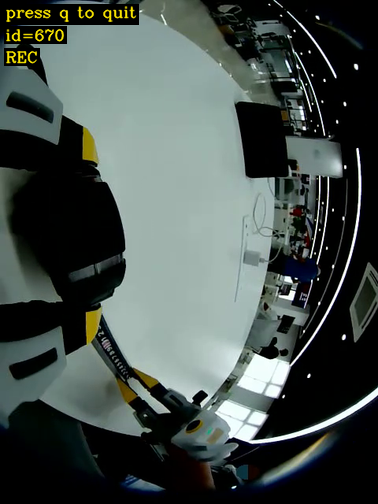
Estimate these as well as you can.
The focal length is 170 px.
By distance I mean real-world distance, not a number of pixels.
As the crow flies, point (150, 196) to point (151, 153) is 5.3 cm.
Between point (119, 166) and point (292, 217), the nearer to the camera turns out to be point (119, 166).
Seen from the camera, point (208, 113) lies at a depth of 24.3 cm.
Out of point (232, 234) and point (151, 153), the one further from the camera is point (232, 234).
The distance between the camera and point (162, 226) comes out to 21.2 cm.
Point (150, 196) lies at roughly 19.0 cm from the camera.
